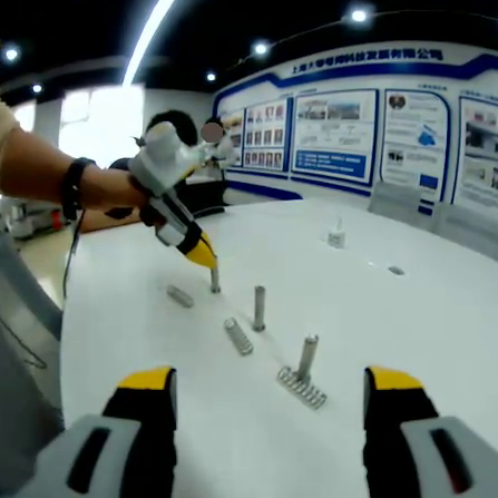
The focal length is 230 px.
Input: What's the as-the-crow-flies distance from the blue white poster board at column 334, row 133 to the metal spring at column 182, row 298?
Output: Around 257.4 cm.
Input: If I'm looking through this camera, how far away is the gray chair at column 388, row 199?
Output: Around 181.6 cm.
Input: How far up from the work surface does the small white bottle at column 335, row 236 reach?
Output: Around 4.3 cm.
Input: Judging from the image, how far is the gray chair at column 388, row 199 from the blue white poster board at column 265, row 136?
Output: Around 214.4 cm.
